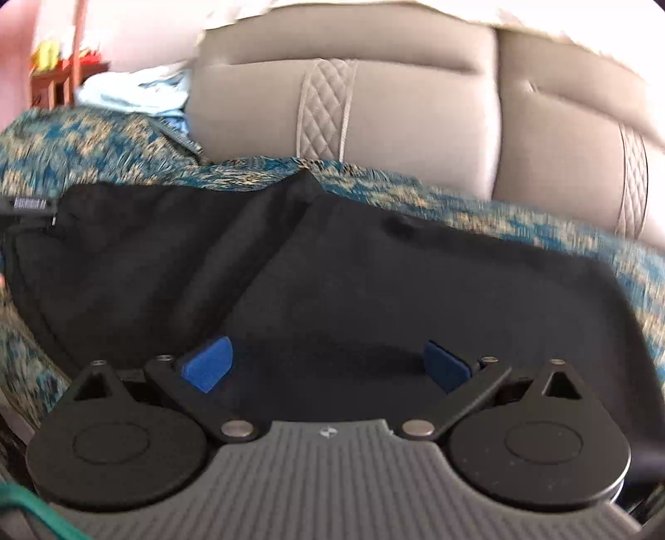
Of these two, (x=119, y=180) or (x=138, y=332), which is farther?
(x=119, y=180)

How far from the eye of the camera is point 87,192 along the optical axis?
0.959 ft

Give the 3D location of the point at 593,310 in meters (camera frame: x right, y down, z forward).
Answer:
(0.206, 0.037, 0.173)

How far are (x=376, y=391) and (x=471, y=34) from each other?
0.649 meters

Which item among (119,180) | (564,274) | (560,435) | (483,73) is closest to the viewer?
(560,435)

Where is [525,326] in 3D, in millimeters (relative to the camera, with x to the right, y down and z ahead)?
(126, 41, 167)

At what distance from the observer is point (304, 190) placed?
0.284m

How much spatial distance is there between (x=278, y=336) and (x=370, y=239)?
104mm

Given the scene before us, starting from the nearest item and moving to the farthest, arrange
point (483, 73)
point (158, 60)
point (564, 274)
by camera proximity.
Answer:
point (564, 274)
point (483, 73)
point (158, 60)

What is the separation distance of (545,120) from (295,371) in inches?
23.60

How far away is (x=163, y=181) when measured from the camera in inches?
17.21

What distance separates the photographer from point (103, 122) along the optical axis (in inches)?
16.64

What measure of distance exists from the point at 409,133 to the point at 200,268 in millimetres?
425

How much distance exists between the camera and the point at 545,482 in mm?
33

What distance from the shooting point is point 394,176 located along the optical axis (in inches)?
19.51

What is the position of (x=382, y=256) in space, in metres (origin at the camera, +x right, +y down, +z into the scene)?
(0.037, -0.004, 0.218)

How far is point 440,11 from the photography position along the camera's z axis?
1.413 feet

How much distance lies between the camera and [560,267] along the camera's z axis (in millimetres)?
207

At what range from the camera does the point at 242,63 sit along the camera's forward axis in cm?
56.0

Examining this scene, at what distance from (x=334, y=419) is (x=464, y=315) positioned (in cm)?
10.2

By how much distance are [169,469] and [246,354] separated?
114 millimetres

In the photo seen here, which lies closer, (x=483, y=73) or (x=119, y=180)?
(x=119, y=180)

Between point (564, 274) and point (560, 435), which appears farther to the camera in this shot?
point (564, 274)
